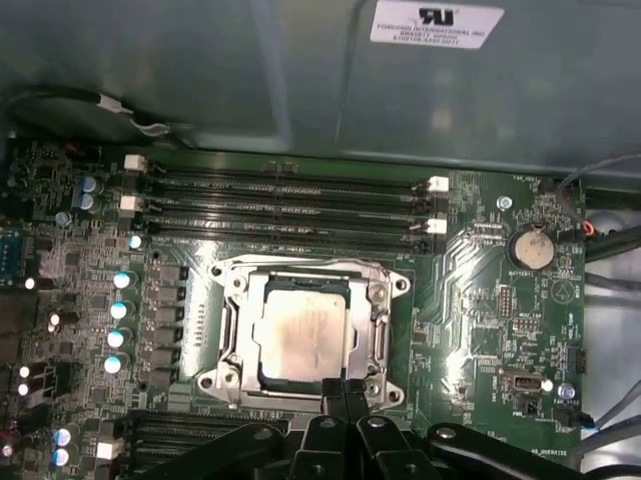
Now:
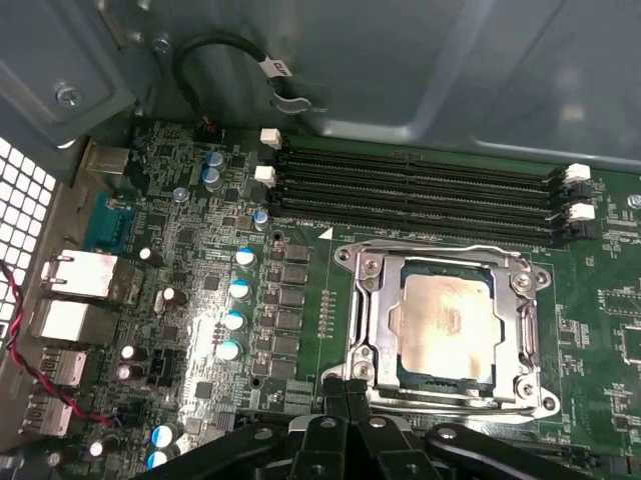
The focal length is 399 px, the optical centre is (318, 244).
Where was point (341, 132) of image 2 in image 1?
[213, 144]
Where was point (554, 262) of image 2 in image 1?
[416, 268]
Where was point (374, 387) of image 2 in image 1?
[240, 390]
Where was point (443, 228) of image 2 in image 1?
[311, 240]
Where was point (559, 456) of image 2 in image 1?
hidden
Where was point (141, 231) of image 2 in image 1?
[31, 256]
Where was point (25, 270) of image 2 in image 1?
out of view
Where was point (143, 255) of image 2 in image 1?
[29, 285]
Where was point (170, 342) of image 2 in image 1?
[67, 356]
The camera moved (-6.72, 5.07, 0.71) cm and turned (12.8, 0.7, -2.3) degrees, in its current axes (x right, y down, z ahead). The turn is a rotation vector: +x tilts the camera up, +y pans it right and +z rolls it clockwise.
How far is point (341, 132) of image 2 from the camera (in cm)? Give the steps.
Match in image 1: (213, 144)
Lens distortion: small
Corrected for the turn = (213, 144) rotated by (-12.8, -0.7, 2.3) degrees = (213, 231)
Shift in x = 213 − 341 = -128 px
Pixels from centre = 213 − 318 = -105 px
Depth = (focal length × move right − pixels from centre × move ahead) ÷ shift = (399 × (-6.72) − (-105) × 0.71) ÷ (-128) = (-2681.28 − (-74.55)) ÷ (-128) = -2606.73 ÷ (-128) = 20.4 cm
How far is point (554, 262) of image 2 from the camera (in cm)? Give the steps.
Match in image 1: (416, 268)
Lens distortion: small
Corrected for the turn = (416, 268) rotated by (-12.8, -0.7, 2.3) degrees = (412, 364)
Shift in x = 412 − 554 = -142 px
Pixels from centre = 412 − 318 = 94 px
Depth = (focal length × move right − pixels from centre × move ahead) ÷ shift = (399 × (-6.72) − 94 × 0.71) ÷ (-142) = (-2681.28 − 66.74) ÷ (-142) = -2748.02 ÷ (-142) = 19.4 cm
